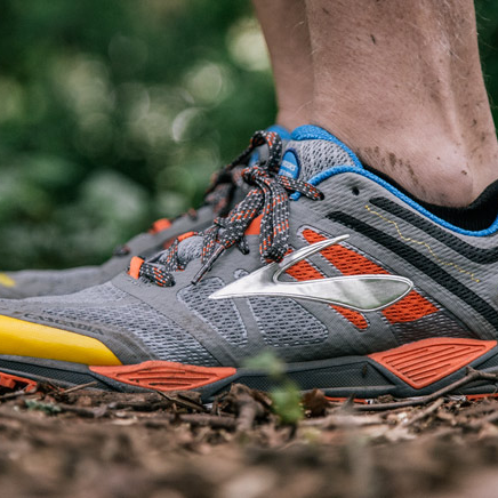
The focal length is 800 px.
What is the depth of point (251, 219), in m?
0.38
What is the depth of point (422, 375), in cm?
36.1
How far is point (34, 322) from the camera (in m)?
0.35
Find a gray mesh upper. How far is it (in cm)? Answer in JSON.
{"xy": [303, 319], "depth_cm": 36.2}
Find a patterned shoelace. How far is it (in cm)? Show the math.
Pixel: (241, 216)
Opposite edges: (157, 284), (289, 177)
Apparent size = √((289 − 157)² + (284 − 177)²) = 170 px
Real size ≈ 8.0 cm
Depth = focal length × real size / apparent size = 800 × 8.0 / 170 = 37.6 cm
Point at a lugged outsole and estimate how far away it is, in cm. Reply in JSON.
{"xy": [306, 375], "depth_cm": 36.1}
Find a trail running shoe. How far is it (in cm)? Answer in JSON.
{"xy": [311, 295], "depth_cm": 36.3}
